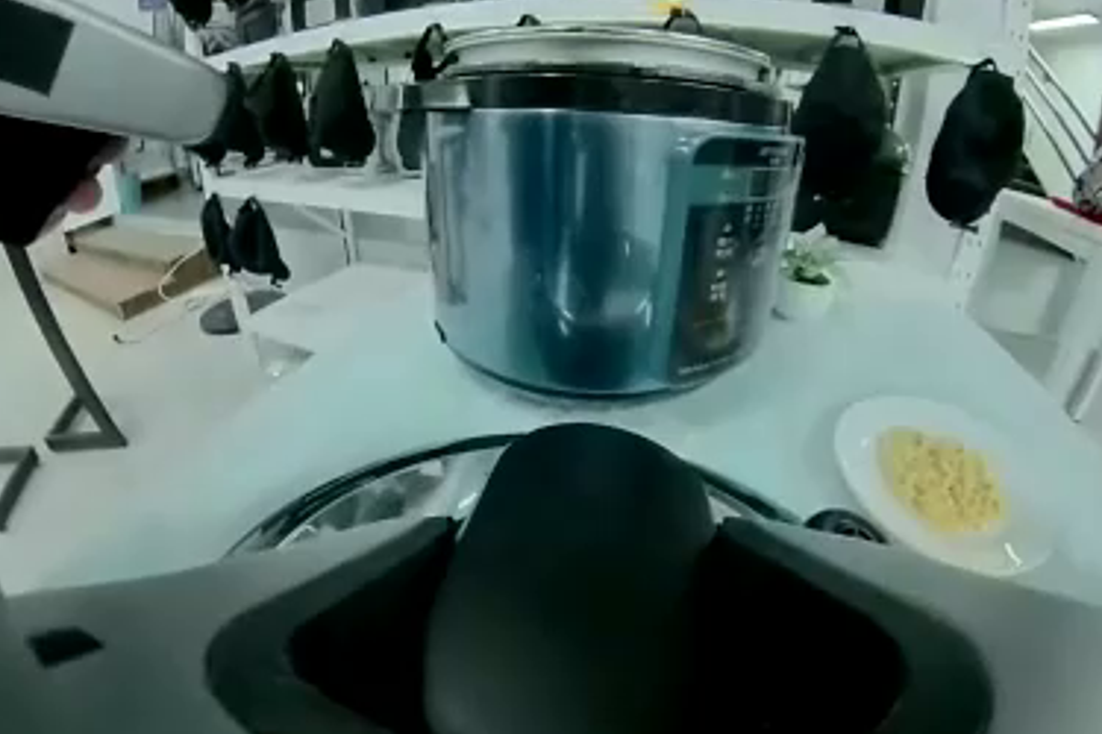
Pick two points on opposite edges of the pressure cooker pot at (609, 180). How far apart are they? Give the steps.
True size ≈ 18.7 cm
Edges: (606, 30), (606, 394)
Size in the image = 394 - 30 = 364 px
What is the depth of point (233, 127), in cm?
91.1
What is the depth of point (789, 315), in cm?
40.9
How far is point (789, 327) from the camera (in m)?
0.397
